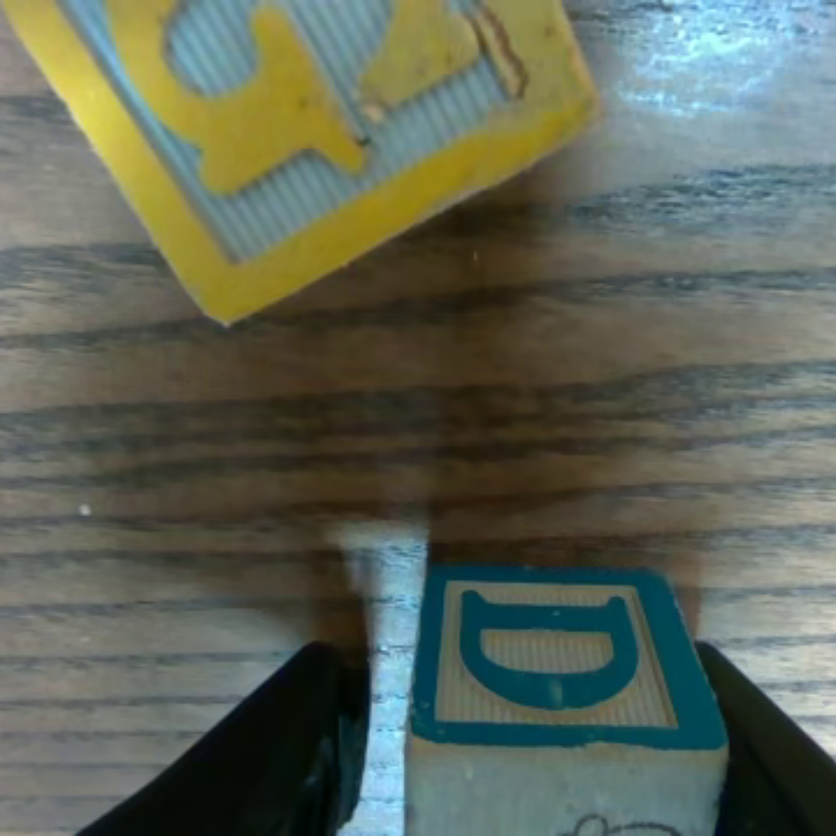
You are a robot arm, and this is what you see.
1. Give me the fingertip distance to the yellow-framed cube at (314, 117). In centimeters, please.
7
